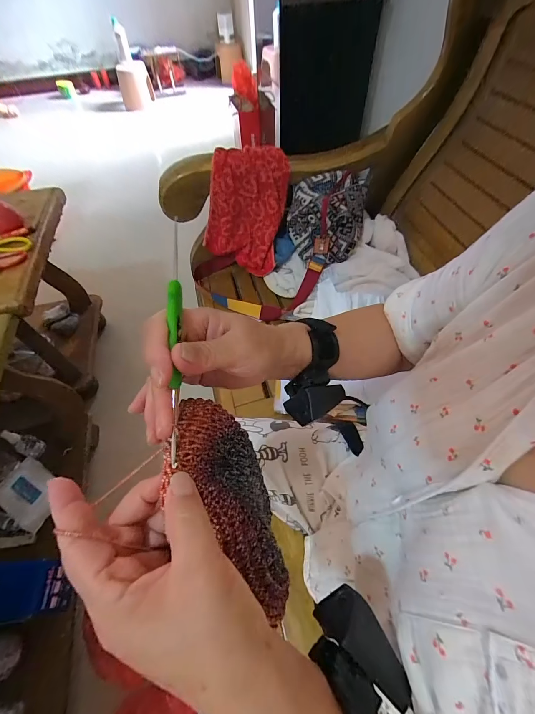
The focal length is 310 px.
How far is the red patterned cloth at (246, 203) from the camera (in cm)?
80.7
